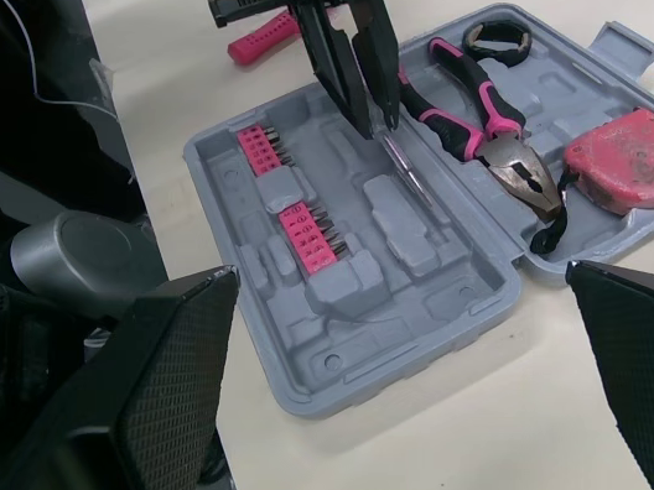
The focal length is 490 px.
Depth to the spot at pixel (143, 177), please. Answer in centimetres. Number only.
33.5

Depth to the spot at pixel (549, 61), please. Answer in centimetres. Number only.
30.1

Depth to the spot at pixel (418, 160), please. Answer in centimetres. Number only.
26.6

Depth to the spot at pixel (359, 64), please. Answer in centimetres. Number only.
24.4

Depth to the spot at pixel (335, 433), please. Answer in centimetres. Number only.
21.3

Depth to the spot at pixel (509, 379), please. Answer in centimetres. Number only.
20.8

